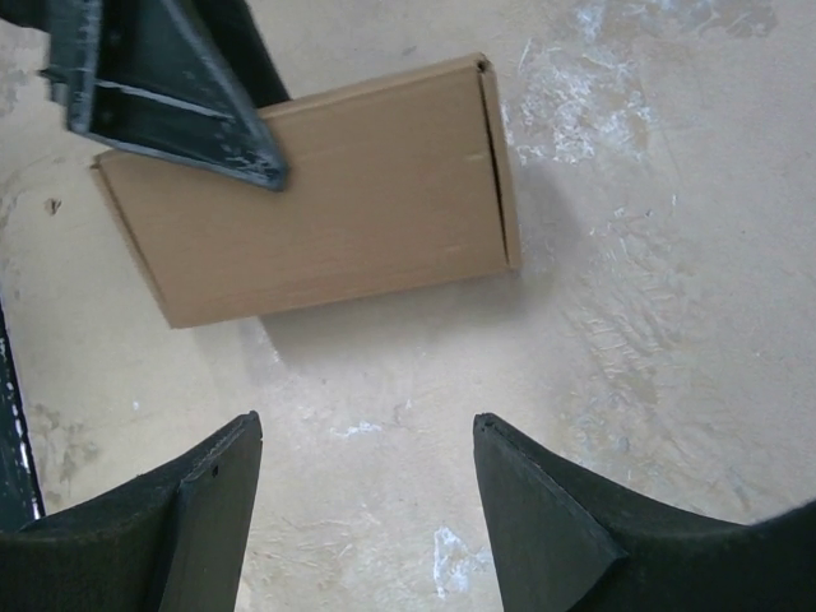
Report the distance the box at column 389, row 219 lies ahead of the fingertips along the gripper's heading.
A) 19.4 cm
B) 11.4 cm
B
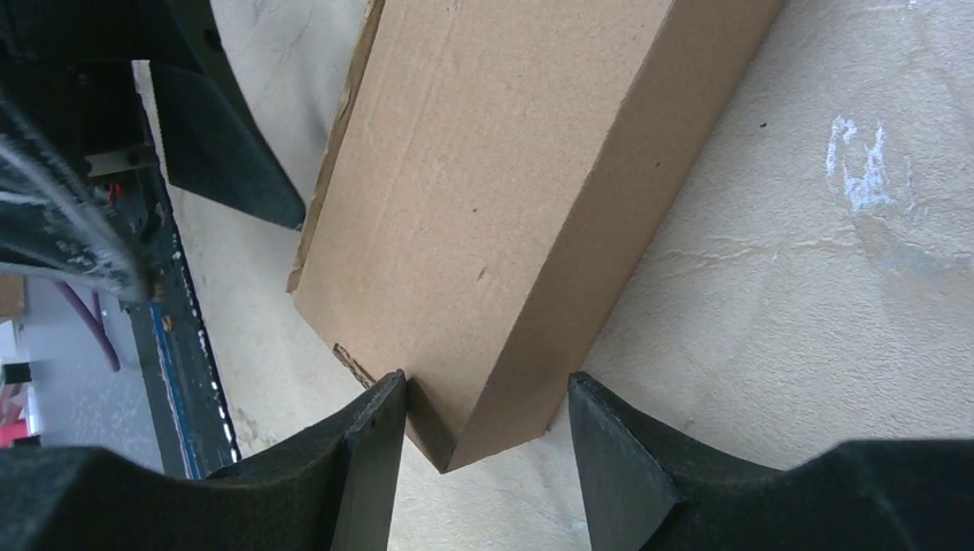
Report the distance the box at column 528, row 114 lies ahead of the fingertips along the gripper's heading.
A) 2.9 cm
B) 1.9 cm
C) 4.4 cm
A
